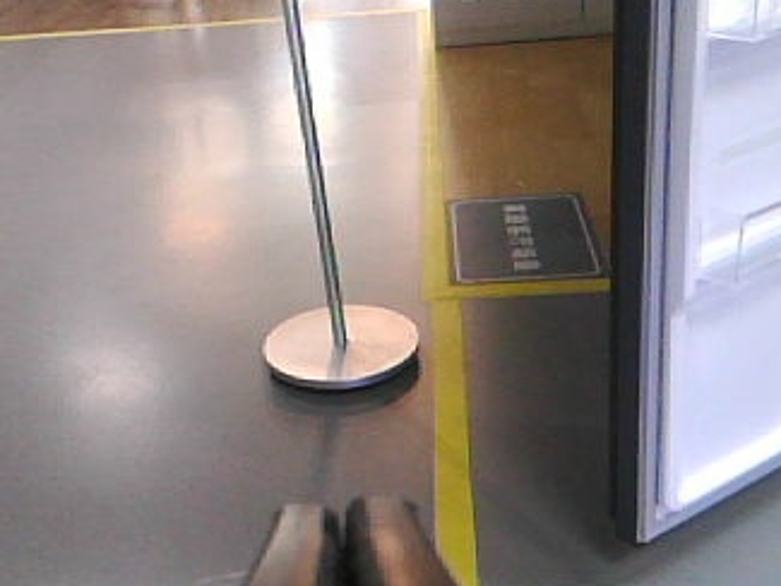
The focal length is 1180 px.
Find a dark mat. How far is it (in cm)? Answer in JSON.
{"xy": [525, 236], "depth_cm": 248.2}
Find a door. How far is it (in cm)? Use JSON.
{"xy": [774, 126], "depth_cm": 132.1}
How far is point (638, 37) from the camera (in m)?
1.205
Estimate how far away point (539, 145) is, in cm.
297.7
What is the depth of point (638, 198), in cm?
126.8
